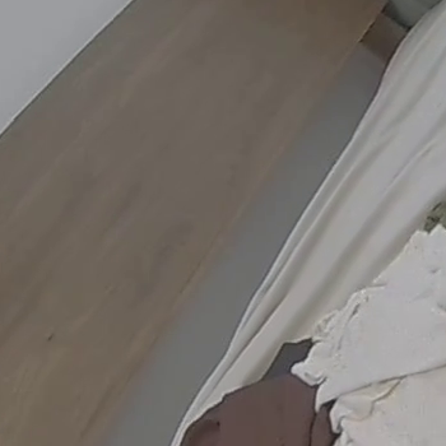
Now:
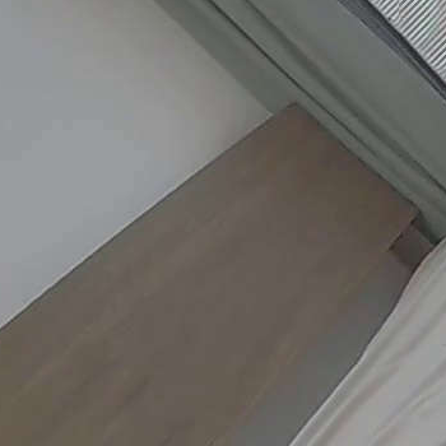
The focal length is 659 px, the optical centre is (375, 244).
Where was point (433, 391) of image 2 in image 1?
[439, 138]
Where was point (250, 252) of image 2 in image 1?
[223, 52]
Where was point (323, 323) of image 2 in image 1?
[307, 115]
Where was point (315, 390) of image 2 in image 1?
[308, 183]
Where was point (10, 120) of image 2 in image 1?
out of view
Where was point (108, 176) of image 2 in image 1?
out of view
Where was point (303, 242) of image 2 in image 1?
[277, 38]
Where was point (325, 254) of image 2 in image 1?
[300, 47]
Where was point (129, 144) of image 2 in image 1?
out of view
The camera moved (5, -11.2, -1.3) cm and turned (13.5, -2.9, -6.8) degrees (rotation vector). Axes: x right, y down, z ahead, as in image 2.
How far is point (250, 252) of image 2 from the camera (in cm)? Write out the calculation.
In image 1: (223, 52)
Lens distortion: too large to triangulate
Estimated depth ≈ 126.6 cm
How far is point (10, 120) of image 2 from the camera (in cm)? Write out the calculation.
In image 1: out of view, so can't triangulate
Estimated depth ≈ 119.4 cm
